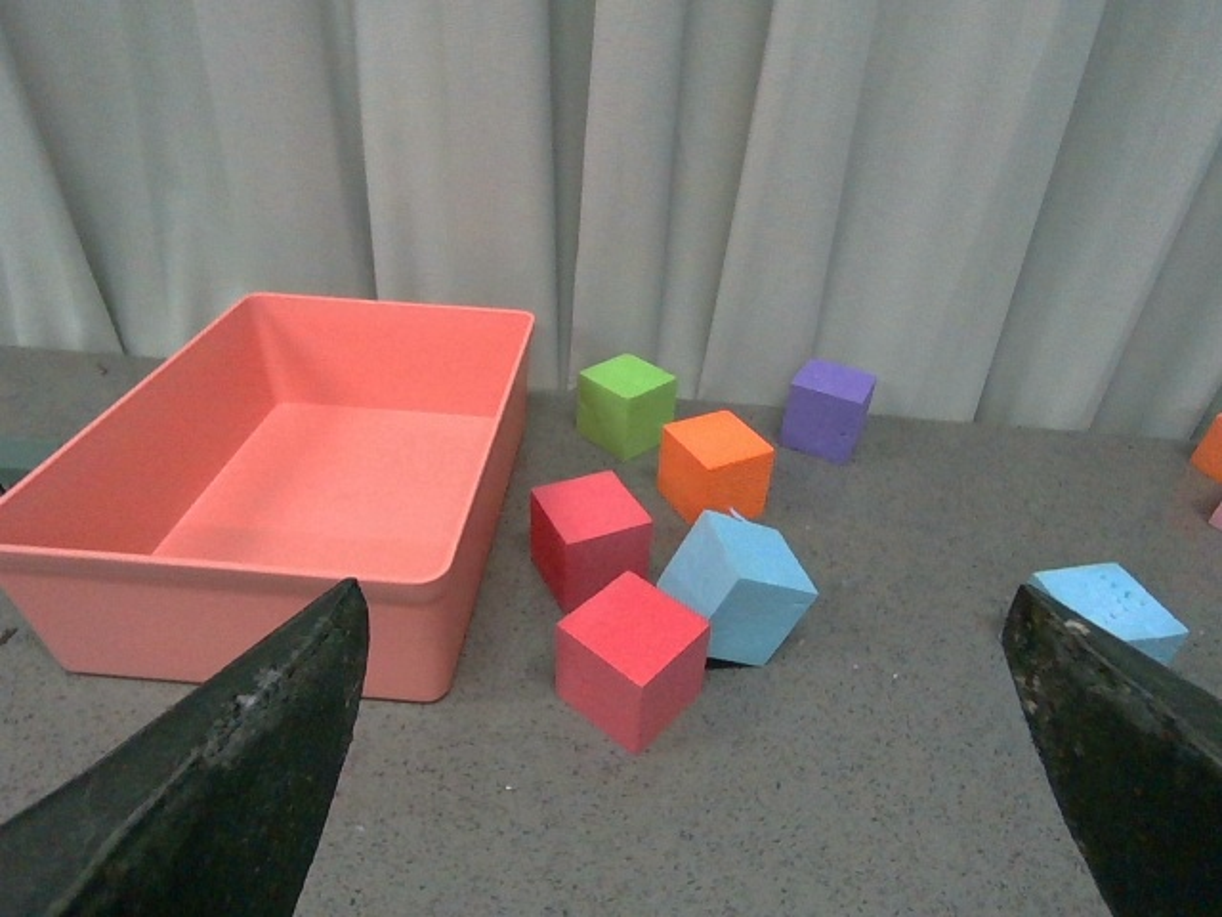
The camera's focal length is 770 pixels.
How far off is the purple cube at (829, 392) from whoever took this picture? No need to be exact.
63 cm.
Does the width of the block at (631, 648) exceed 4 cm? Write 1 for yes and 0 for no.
1
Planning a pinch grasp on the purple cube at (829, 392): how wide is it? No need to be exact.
7 cm.
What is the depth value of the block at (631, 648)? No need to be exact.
39 cm.
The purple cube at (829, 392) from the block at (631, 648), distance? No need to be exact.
33 cm.
